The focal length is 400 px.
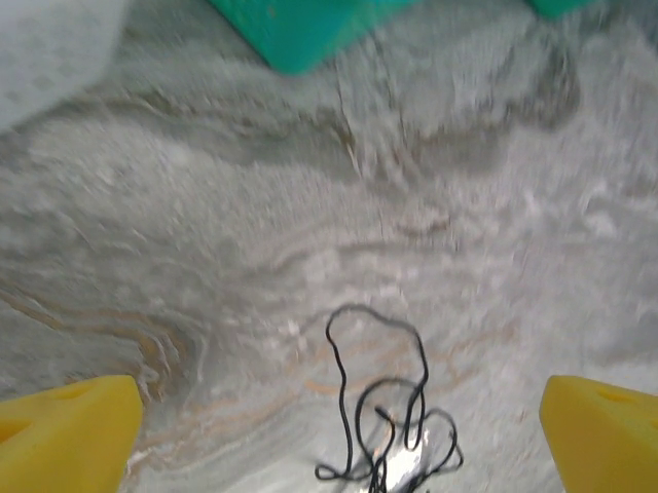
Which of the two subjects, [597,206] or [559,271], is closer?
[559,271]

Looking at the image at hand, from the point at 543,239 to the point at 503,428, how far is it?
0.132 metres

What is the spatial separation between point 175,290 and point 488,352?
7.08 inches

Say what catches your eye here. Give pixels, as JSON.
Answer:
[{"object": "black cable", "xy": [386, 411]}]

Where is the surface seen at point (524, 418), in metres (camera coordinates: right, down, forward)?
(0.113, 0.101, 0.236)

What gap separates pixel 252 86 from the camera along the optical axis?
23.3 cm

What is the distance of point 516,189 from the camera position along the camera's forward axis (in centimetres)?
28.7

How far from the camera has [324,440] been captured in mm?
193

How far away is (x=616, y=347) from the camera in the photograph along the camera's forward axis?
279mm

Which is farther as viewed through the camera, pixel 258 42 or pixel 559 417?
pixel 258 42

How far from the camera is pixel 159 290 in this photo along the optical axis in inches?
7.32

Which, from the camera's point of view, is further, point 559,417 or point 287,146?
point 287,146

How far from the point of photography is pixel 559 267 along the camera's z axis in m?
0.281

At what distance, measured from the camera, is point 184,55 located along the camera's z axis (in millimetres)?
223

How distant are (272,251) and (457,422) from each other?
0.137m

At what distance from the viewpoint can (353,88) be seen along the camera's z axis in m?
0.259

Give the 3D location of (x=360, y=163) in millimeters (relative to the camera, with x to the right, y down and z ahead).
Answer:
(16, -51, 245)

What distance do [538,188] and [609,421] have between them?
257mm
